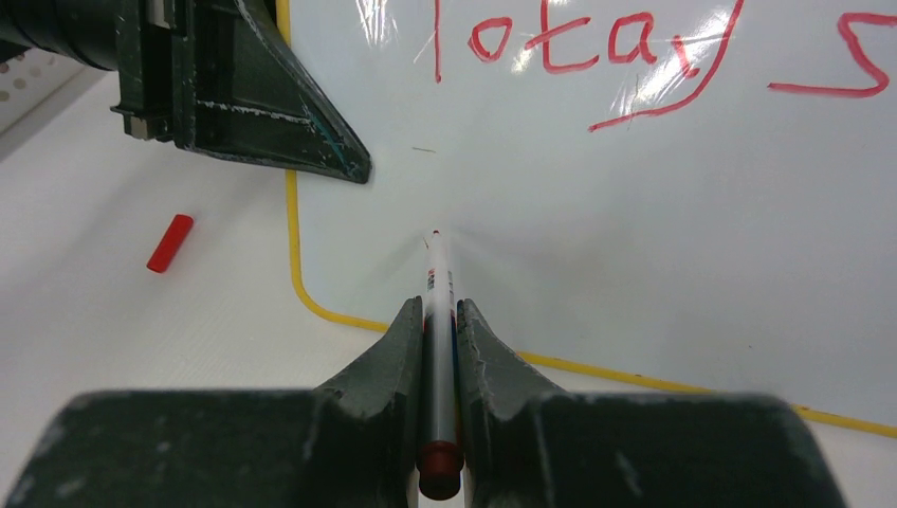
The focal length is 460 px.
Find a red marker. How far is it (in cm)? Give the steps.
Pixel: (182, 222)
Opposite edges: (154, 271), (186, 216)
Size in the image = sqrt((186 - 154)**2 + (271 - 216)**2) = 64 px
True size ~ 4.5 cm
Distance = focal length * true size / size in the image = 460 * 4.5 / 64 = 32.3 cm
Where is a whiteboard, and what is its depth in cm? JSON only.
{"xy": [655, 182], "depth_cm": 20.8}
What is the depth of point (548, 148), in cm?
21.1
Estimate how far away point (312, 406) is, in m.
0.037
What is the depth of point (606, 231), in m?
0.222
